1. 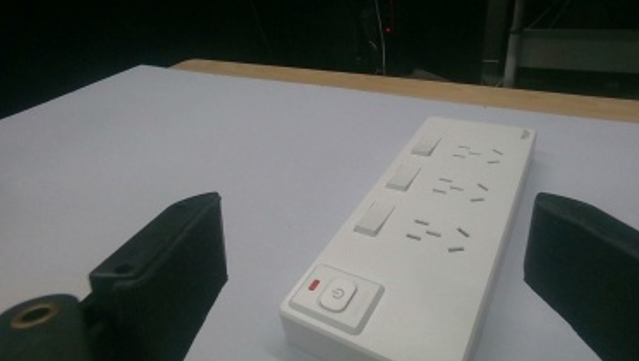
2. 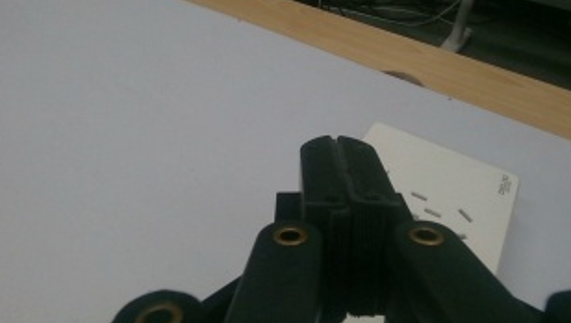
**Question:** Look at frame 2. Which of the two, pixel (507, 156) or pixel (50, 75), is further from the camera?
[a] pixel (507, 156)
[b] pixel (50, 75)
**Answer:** [b]

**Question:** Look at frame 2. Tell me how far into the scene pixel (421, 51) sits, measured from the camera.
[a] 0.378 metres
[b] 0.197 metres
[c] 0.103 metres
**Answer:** [a]

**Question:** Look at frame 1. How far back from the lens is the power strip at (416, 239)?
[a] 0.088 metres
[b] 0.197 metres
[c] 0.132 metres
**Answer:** [b]

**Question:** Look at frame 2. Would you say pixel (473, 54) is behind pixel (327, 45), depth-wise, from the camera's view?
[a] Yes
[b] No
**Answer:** [a]

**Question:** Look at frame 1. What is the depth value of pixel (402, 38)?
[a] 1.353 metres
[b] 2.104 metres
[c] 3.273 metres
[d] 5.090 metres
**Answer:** [b]

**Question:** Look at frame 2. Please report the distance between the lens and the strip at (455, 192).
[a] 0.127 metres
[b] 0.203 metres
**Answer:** [b]

